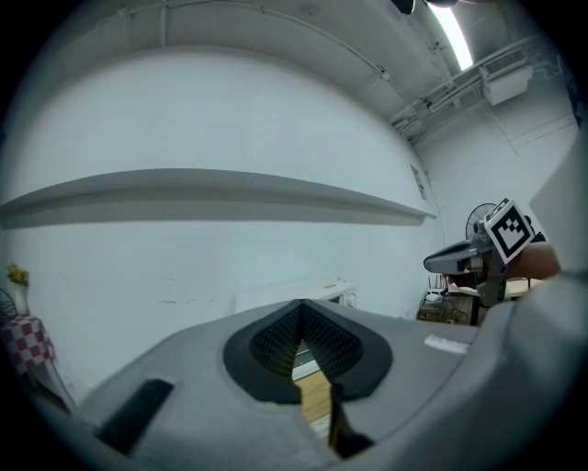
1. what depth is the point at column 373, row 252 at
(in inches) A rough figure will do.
The point at column 373, row 252 sits about 40 in away.
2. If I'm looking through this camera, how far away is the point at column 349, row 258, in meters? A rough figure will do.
Estimated at 0.88 m.
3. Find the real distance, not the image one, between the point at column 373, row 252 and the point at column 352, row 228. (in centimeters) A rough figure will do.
It's about 29 cm.
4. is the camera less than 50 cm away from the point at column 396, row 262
No.
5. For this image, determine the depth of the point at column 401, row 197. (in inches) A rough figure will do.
That's 44 in.
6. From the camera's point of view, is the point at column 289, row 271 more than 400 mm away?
Yes.
